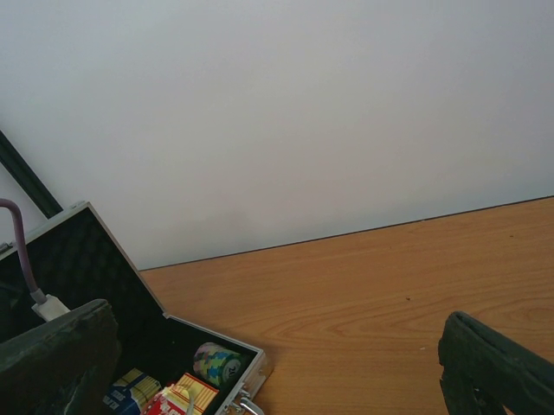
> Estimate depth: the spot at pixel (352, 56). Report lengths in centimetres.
43.8 cm
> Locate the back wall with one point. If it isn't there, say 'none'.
(303, 112)
